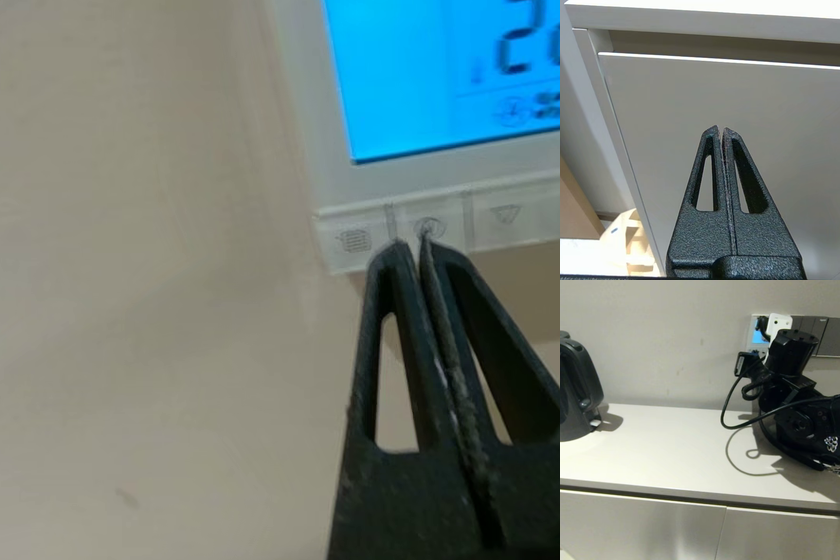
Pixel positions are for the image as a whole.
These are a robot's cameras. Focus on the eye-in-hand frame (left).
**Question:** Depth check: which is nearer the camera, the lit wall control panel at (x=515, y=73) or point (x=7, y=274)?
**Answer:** The lit wall control panel at (x=515, y=73)

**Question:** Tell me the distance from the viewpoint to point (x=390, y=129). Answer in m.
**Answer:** Approx. 0.11 m

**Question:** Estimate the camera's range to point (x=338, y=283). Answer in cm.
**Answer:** Approx. 15 cm

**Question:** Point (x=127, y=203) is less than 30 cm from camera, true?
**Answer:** Yes

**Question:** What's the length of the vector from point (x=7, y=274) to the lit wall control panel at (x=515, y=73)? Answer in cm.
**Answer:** Approx. 13 cm

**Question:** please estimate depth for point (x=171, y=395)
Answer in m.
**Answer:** Approx. 0.18 m

